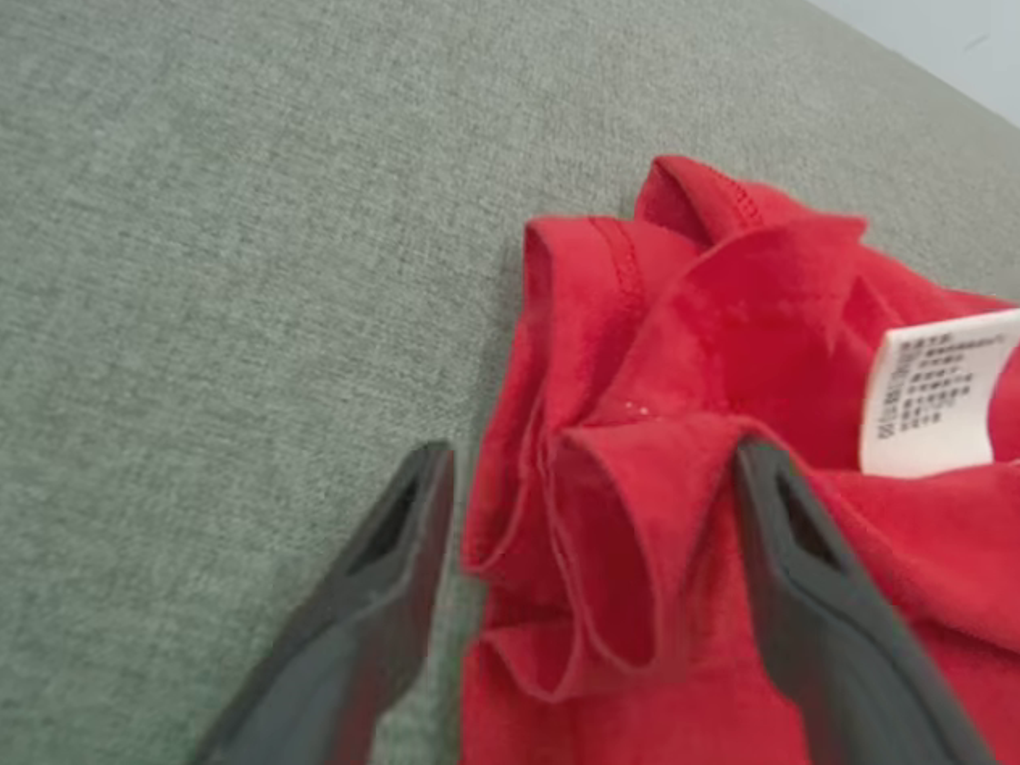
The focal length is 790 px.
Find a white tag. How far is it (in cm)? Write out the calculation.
Position in the image: (938, 365)
Edges: (914, 477), (959, 319)
Span in the image = √((959 − 914)² + (477 − 319)²) = 164 px
Actual span ≈ 2.8 cm
Depth = focal length × actual span ÷ span in the image = 790 × 2.8 ÷ 164 = 13.5 cm
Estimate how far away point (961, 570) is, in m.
0.134
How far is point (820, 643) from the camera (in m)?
0.078
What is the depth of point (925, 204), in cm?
24.1
